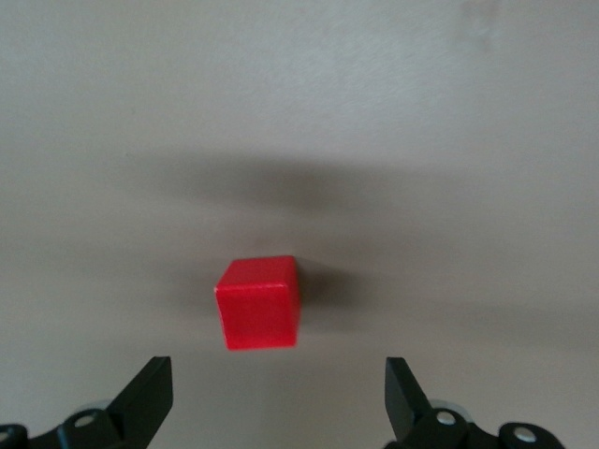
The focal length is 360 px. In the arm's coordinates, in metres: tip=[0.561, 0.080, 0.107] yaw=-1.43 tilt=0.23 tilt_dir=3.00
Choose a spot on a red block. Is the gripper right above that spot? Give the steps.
Red block: pixel (257, 302)
Spot straight below the gripper: (294, 282)
Offset right in the image ≈ -0.023 m
Offset up in the image ≈ -0.007 m
Image right, in the arm's axes = (cos(yaw), sin(yaw)) = (cos(-1.43), sin(-1.43)) = (0.140, -0.990)
Image up, in the arm's axes = (-sin(yaw), cos(yaw)) = (0.990, 0.140)
Move = offset right * image right + offset up * image up = -0.023 * (0.140, -0.990) + (-0.007) * (0.990, 0.140) = (-0.010, 0.022) m
Goal = tip + move = (0.561, 0.080) + (-0.010, 0.022) = (0.551, 0.102) m
Distance to move = sqrt((-0.010)^2 + 0.022^2) = 0.024 m
Lined up (within 0.02 m)? 0.024 >= 0.02, so no
